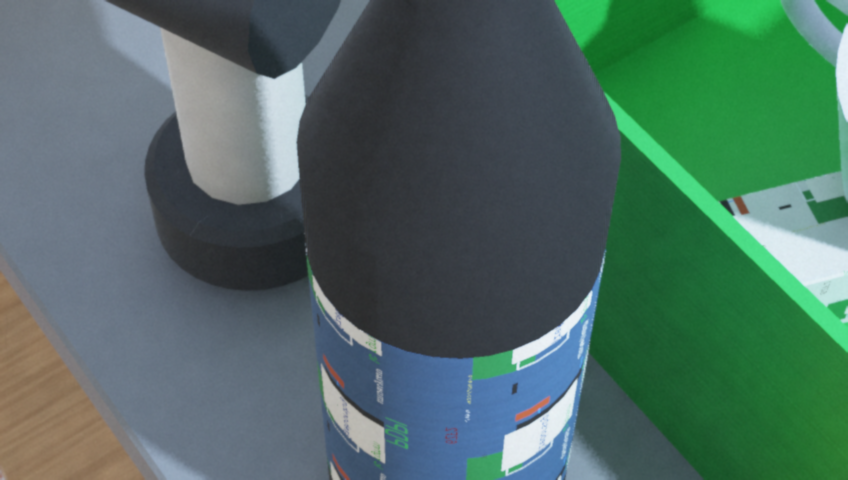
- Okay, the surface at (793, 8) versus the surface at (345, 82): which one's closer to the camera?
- the surface at (345, 82)
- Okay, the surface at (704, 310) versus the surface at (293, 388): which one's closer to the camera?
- the surface at (704, 310)
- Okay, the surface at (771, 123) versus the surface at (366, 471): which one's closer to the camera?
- the surface at (366, 471)
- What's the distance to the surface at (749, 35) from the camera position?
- about 62.9 cm
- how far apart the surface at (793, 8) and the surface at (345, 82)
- about 23.3 cm
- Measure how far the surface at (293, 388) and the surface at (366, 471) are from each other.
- about 10.7 cm
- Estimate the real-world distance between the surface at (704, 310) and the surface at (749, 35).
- about 20.6 cm
